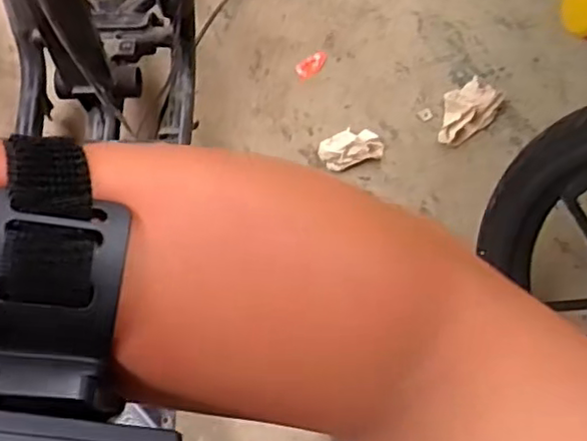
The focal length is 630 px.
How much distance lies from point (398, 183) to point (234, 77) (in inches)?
11.22

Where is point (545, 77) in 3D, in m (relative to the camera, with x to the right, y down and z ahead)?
(0.360, -0.204, 0.903)

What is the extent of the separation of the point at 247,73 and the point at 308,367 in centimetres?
78.4

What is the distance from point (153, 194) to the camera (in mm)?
170

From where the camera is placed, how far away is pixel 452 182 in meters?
0.851

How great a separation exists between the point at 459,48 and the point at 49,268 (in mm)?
886

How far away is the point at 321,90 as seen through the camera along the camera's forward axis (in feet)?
2.989

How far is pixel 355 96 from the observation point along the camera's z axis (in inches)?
35.72

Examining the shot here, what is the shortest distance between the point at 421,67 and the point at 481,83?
93 mm

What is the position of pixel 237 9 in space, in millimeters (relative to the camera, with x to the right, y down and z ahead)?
(-86, -328, 972)

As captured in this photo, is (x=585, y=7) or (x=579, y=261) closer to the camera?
(x=585, y=7)

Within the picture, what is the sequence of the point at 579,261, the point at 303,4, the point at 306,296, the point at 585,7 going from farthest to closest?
1. the point at 303,4
2. the point at 579,261
3. the point at 585,7
4. the point at 306,296

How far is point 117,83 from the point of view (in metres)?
0.757

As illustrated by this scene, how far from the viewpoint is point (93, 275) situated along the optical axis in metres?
0.154

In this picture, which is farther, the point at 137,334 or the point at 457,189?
the point at 457,189

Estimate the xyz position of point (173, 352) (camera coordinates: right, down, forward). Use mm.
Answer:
(-32, 36, 173)

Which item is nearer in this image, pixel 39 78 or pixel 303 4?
pixel 39 78

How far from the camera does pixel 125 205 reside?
0.166 metres

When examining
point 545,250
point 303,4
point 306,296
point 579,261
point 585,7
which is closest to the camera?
point 306,296

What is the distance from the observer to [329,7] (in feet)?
3.194

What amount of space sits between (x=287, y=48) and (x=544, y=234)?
451 millimetres

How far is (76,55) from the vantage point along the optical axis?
0.678m

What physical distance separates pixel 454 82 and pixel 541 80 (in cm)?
12.5
